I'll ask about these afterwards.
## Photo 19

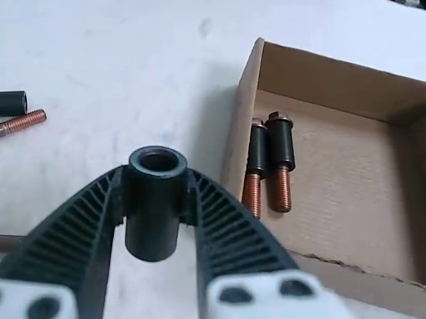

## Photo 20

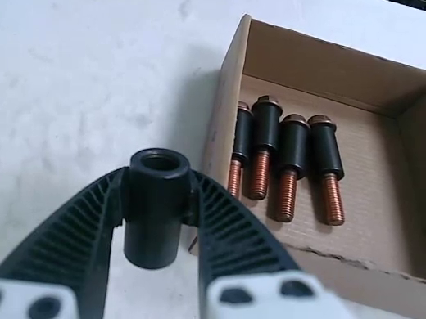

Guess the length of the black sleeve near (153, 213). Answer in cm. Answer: 4.4
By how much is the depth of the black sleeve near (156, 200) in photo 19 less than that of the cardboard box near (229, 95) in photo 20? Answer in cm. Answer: 8.5
